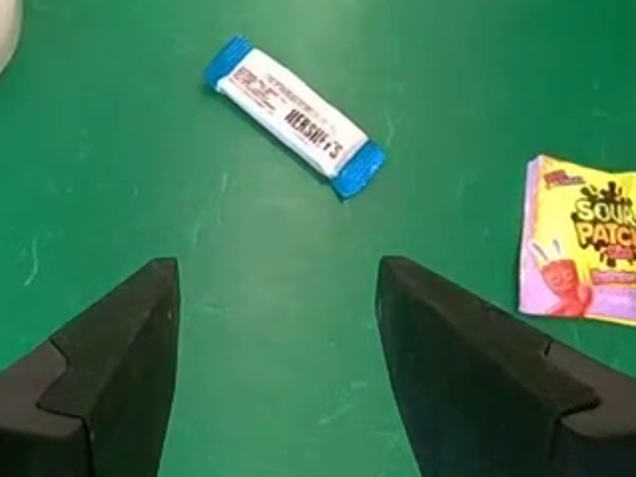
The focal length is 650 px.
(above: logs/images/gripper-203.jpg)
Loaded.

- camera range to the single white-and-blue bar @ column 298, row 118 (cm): 31.0
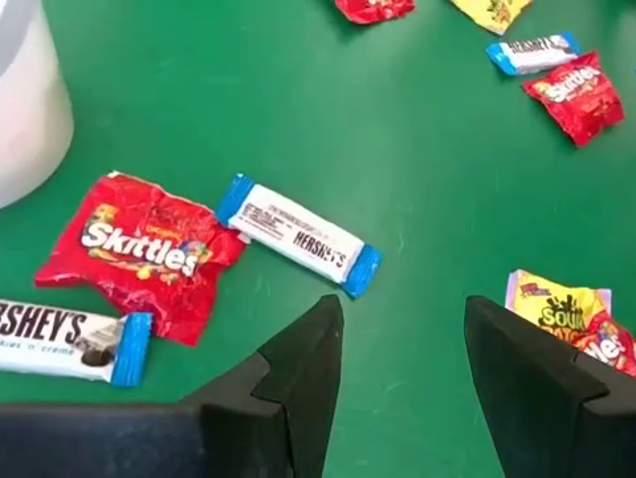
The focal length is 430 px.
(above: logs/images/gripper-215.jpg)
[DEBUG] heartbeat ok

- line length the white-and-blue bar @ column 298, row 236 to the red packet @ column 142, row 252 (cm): 8.0
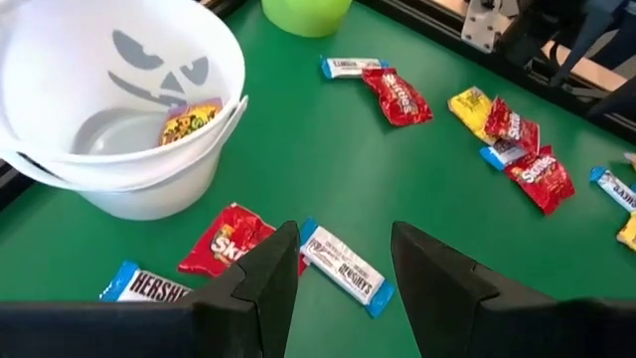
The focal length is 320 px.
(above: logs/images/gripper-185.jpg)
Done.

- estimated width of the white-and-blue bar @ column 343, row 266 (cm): 3.1
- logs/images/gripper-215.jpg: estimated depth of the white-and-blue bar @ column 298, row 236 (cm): 24.2
